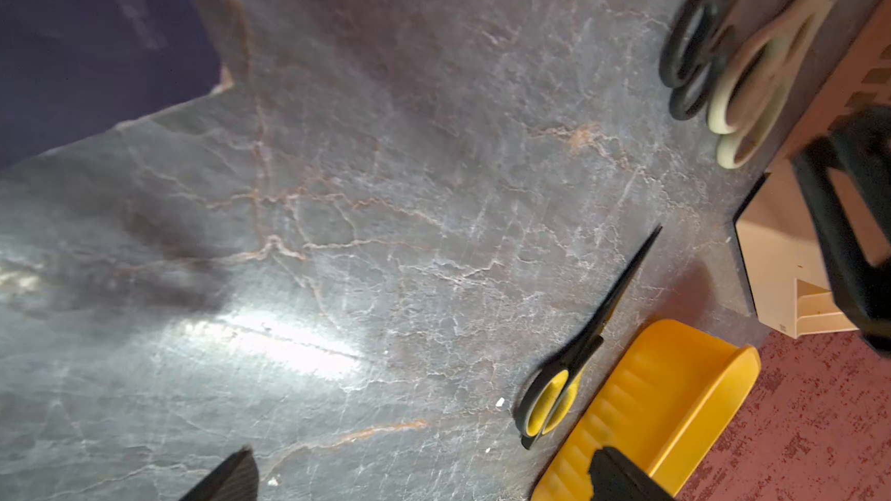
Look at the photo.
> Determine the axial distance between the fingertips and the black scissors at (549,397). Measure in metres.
The forward offset of the black scissors at (549,397) from the gripper's fingertips along the gripper's pointing direction is 0.122m.
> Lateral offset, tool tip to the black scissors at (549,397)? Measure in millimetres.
With respect to the gripper tips, the lateral displacement of the black scissors at (549,397) is 91mm to the right.
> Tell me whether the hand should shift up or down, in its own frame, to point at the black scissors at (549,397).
For pointing at the black scissors at (549,397), the required vertical shift in gripper coordinates is down.
